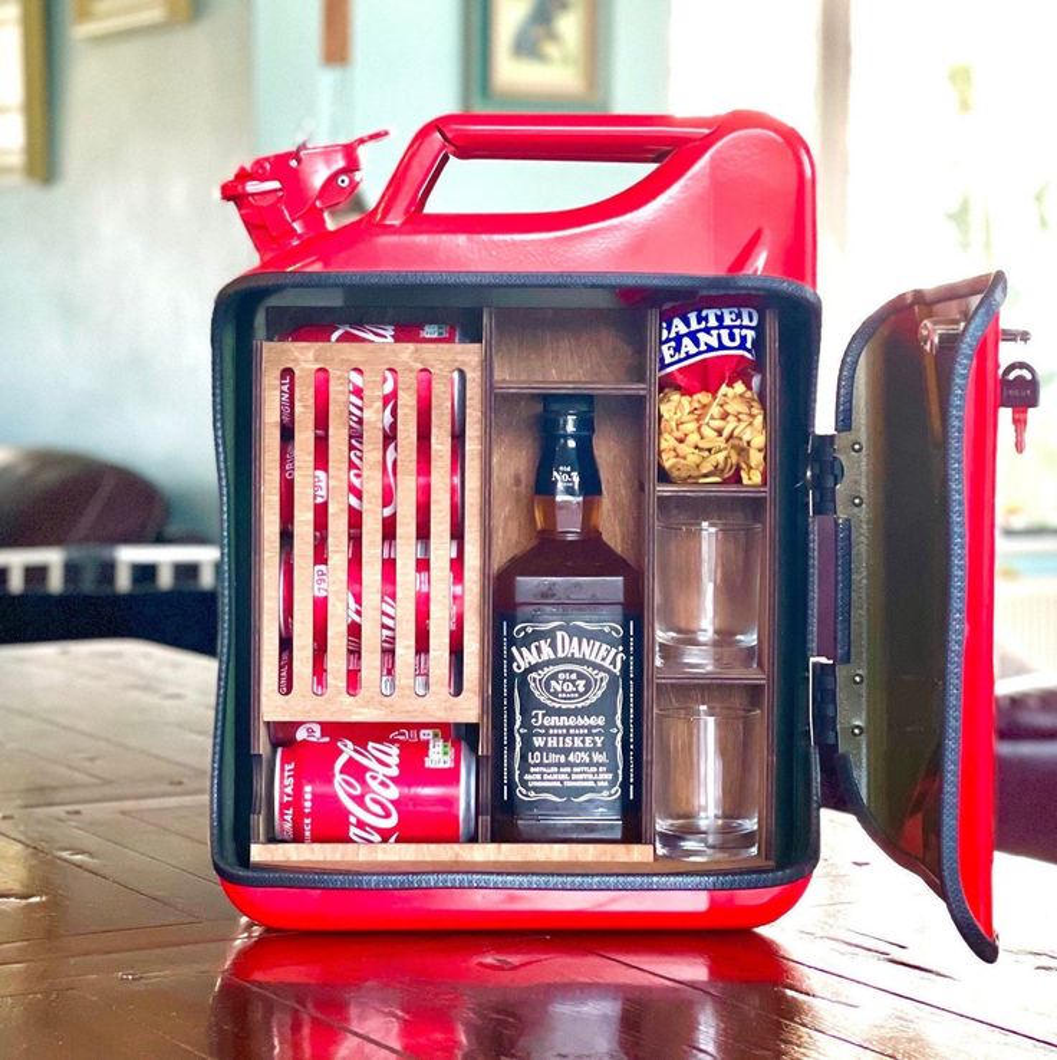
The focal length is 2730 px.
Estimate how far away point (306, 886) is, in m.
1.535
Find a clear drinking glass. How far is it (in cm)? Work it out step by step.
Location: (707, 780)
Edges: (705, 859), (708, 704)
Size in the image = sqrt((708 - 705)**2 + (859 - 704)**2) = 155 px
Actual size ~ 9.1 cm
Distance from the camera = focal length * actual size / size in the image = 2730 * 9.1 / 155 = 160.3 cm
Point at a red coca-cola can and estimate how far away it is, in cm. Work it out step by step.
Location: (375, 792)
Edges: (275, 792), (474, 790)
Size in the image = sqrt((474 - 275)**2 + (792 - 790)**2) = 199 px
Actual size ~ 11.5 cm
Distance from the camera = focal length * actual size / size in the image = 2730 * 11.5 / 199 = 157.8 cm
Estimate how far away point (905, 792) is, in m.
1.554
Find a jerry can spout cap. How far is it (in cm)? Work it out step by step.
Location: (295, 191)
Edges: (243, 221), (388, 134)
Size in the image = sqrt((388 - 243)**2 + (221 - 134)**2) = 169 px
Actual size ~ 9.8 cm
Distance from the camera = focal length * actual size / size in the image = 2730 * 9.8 / 169 = 158.3 cm
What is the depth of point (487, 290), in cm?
154.9
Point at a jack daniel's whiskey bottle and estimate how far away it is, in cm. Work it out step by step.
Location: (569, 658)
Edges: (565, 839), (569, 395)
Size in the image = sqrt((569 - 565)**2 + (839 - 395)**2) = 444 px
Actual size ~ 25.7 cm
Distance from the camera = focal length * actual size / size in the image = 2730 * 25.7 / 444 = 158.0 cm
